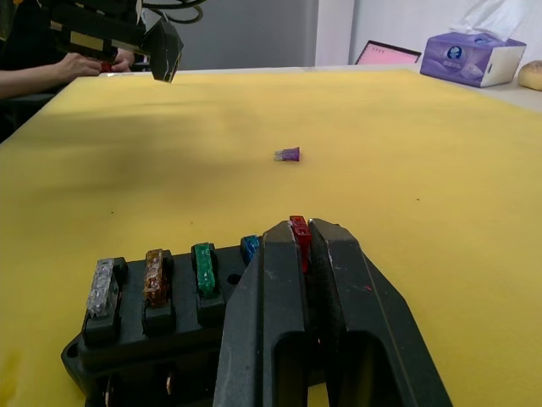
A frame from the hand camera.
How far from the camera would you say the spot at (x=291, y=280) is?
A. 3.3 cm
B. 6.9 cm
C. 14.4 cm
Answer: B. 6.9 cm
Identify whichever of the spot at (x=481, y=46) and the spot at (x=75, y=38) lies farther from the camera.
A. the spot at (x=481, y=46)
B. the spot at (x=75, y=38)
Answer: A. the spot at (x=481, y=46)
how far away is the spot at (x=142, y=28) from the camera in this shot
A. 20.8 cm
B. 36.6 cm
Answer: A. 20.8 cm
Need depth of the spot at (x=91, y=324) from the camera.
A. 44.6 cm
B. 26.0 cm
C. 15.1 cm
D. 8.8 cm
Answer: D. 8.8 cm
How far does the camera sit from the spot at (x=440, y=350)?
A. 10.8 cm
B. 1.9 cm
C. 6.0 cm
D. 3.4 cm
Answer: A. 10.8 cm
